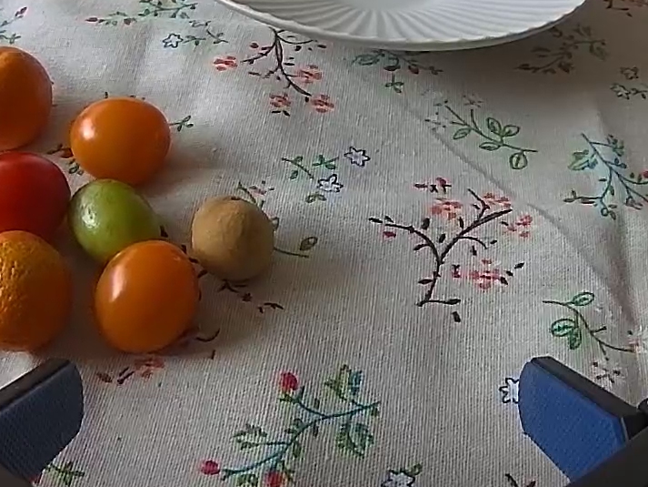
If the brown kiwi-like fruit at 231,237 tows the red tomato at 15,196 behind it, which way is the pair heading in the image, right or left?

Right

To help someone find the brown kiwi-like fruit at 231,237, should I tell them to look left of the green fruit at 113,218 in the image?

No

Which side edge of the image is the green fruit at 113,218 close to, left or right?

Left

